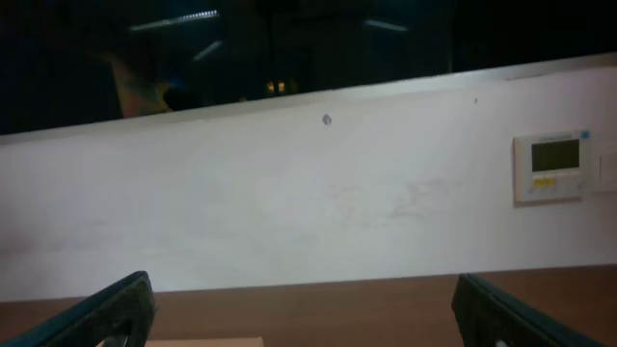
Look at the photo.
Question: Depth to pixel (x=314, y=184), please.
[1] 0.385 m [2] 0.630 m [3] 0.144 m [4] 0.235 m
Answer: [2]

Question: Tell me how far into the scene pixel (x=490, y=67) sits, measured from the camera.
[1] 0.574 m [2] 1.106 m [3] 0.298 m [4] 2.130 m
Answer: [1]

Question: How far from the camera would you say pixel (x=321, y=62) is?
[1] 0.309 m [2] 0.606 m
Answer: [2]

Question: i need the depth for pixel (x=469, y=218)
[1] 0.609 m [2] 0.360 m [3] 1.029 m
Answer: [1]

